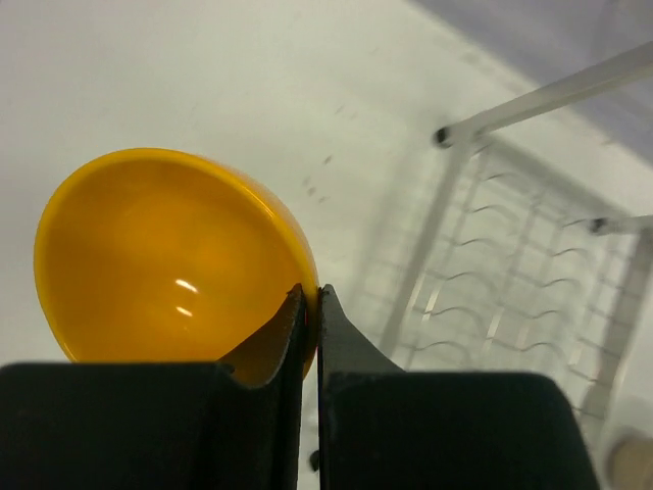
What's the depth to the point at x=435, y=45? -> 44.7 centimeters
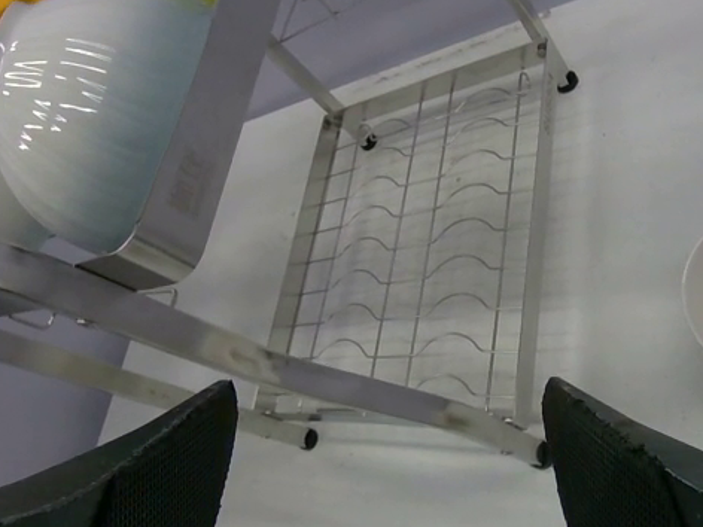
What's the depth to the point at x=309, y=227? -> 67.5 centimeters
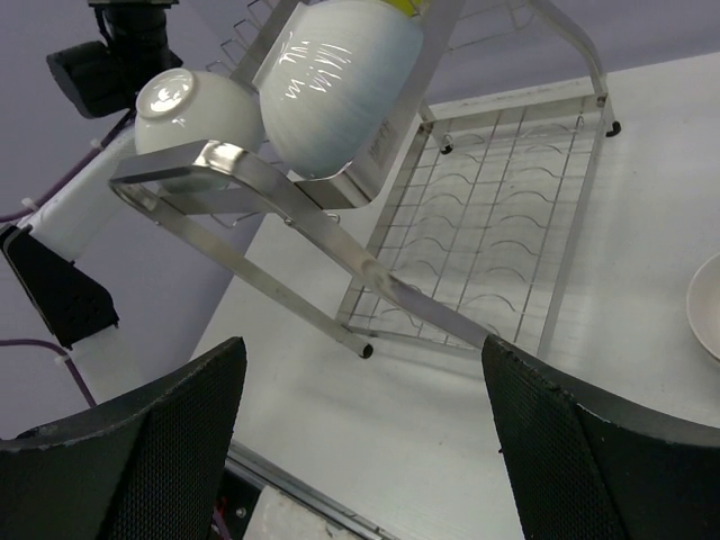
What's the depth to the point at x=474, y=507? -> 46.8 centimeters
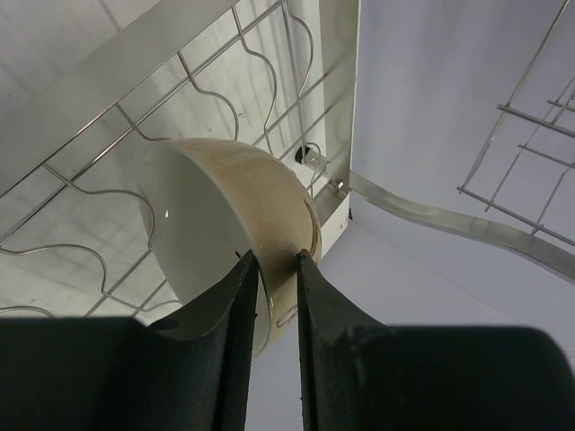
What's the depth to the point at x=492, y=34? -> 31.2 centimeters
